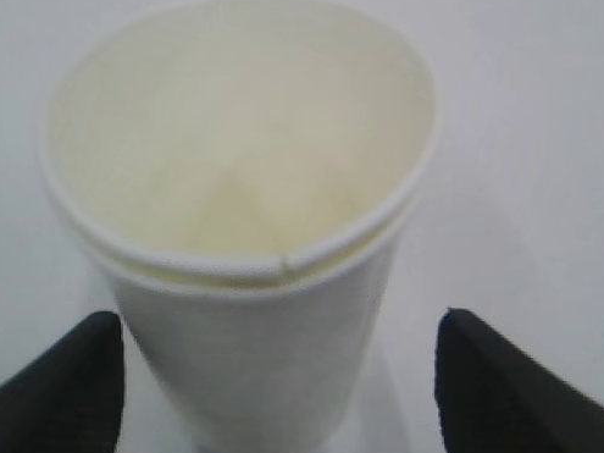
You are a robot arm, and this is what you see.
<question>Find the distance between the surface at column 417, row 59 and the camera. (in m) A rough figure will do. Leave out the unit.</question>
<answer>0.27</answer>
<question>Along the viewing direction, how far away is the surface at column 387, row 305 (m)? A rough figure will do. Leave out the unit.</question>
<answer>0.18</answer>
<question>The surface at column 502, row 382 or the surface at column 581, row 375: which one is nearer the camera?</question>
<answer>surface at column 502, row 382</answer>
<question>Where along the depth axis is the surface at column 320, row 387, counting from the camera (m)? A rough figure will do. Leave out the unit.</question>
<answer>0.12</answer>
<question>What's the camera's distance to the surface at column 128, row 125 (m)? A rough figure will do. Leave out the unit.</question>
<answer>0.12</answer>
